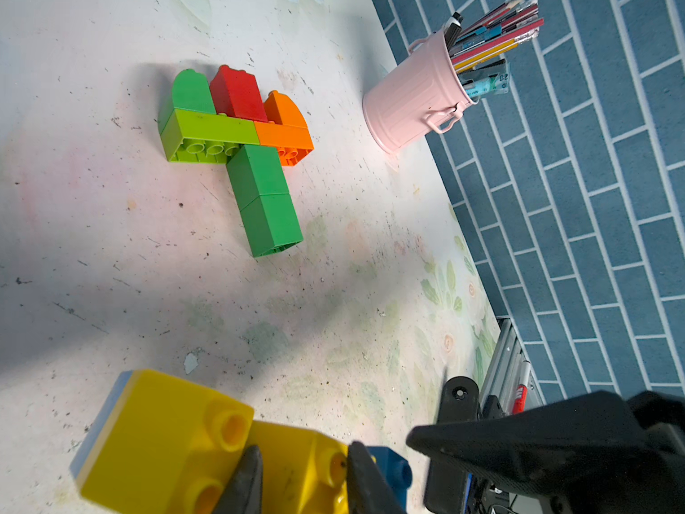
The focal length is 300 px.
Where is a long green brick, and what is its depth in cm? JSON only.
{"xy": [201, 138], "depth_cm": 20.8}
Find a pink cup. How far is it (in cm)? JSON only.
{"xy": [419, 97], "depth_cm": 37.3}
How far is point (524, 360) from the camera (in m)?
0.629
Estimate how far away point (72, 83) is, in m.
0.192
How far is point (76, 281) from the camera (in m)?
0.174
